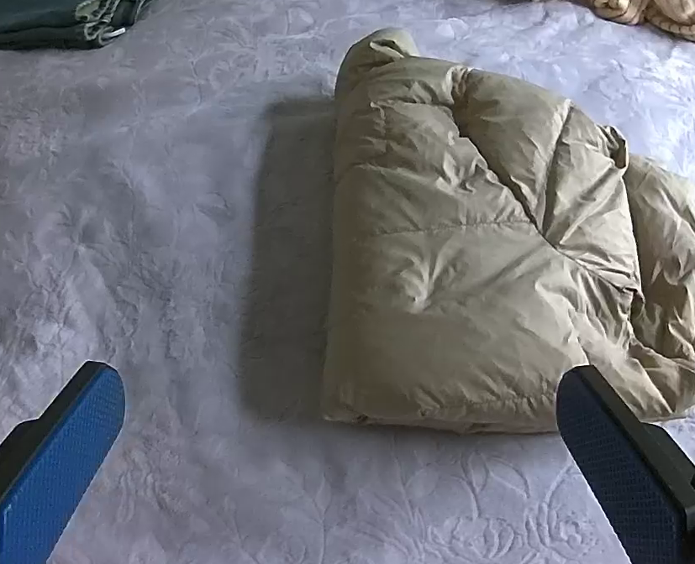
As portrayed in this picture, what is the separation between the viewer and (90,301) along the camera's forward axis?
0.456 meters

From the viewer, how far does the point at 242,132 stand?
54.6 cm

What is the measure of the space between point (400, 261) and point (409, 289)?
0.078 ft

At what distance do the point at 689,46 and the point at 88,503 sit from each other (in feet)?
3.089

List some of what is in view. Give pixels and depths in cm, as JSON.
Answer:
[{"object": "tan puffer jacket", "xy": [492, 249], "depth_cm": 35.5}]

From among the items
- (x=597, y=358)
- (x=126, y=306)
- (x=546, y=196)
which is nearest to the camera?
(x=597, y=358)

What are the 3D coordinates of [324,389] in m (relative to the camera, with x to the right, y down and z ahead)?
(-0.016, 0.079, 0.377)

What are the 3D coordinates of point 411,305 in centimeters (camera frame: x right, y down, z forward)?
(4.2, 1.6, 34.7)

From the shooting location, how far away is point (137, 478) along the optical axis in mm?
378

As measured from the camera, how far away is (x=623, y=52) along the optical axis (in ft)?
2.006

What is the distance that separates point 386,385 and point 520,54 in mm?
495

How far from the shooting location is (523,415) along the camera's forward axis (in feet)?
1.013

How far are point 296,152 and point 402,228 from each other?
0.208 m

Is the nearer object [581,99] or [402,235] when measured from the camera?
[402,235]

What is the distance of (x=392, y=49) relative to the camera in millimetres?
455

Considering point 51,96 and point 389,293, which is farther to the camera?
point 51,96

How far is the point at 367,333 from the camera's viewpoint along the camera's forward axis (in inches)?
13.87

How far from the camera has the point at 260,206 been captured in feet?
1.646
